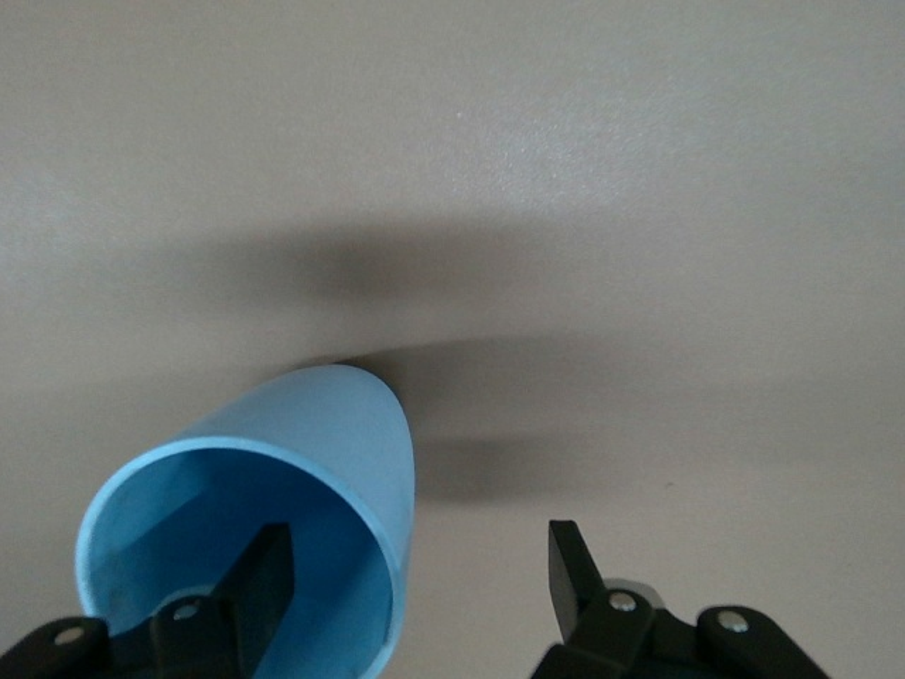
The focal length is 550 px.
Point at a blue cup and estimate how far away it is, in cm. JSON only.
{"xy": [308, 453], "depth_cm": 13.1}
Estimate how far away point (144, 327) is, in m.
0.221
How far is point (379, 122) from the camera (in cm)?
19.9
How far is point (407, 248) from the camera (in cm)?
20.9
